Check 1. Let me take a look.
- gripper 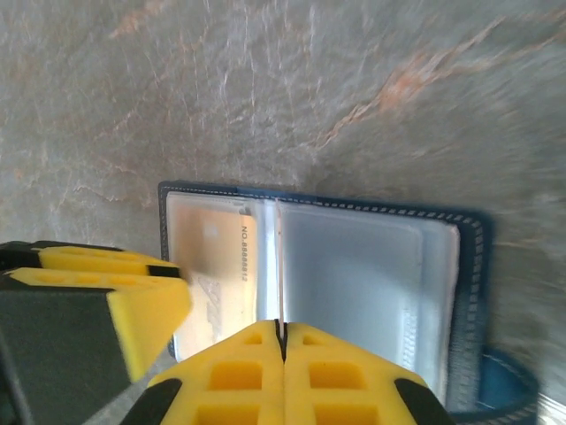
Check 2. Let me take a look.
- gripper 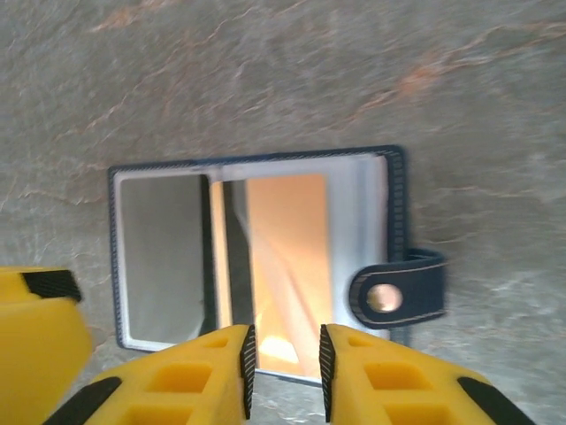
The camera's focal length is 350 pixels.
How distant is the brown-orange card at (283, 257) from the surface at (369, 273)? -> 4.7 centimeters
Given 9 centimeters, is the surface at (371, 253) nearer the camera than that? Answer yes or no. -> No
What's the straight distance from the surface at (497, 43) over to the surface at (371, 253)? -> 9.0 centimeters
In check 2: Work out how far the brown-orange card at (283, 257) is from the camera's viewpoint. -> 15.1 centimeters
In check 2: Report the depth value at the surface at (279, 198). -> 15.2 centimeters
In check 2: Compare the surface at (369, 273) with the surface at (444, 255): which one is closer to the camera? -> The surface at (369, 273)
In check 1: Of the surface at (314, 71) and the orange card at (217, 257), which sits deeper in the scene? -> The orange card at (217, 257)
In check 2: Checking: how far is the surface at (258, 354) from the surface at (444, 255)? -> 9.2 centimeters
